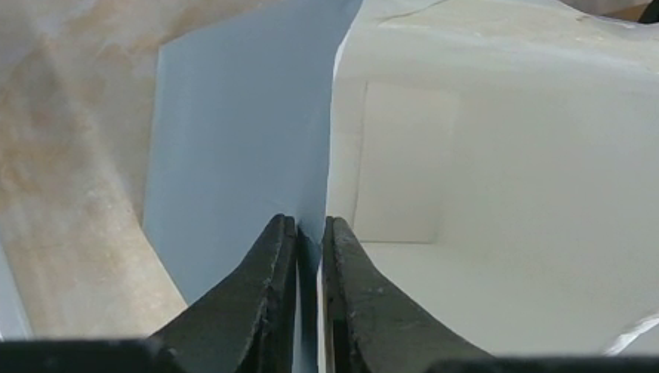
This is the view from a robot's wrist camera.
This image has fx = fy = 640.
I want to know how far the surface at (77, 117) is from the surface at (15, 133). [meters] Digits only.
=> 0.034
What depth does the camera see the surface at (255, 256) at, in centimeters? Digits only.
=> 11.5
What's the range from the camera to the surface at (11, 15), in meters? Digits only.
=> 0.334
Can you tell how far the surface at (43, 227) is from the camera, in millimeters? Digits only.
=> 358
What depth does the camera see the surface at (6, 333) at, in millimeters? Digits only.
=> 262
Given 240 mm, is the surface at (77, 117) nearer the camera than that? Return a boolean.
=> false
